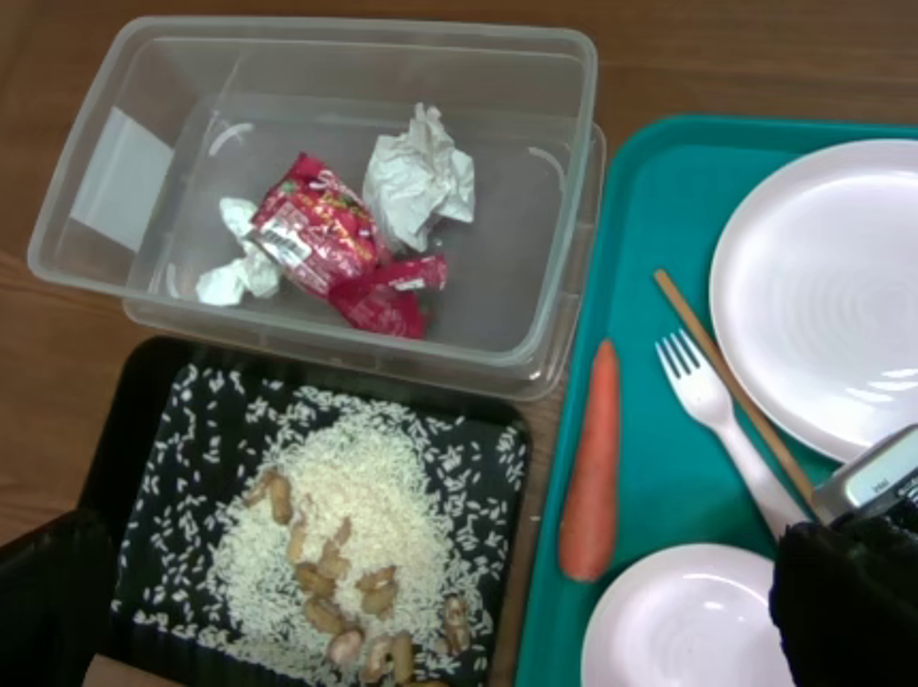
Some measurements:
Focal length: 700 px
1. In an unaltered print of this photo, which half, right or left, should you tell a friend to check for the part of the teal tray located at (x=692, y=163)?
Right.
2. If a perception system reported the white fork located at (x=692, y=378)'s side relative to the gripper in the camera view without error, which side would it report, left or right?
Right.
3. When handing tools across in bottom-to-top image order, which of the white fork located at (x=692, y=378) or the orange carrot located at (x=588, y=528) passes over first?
The orange carrot.
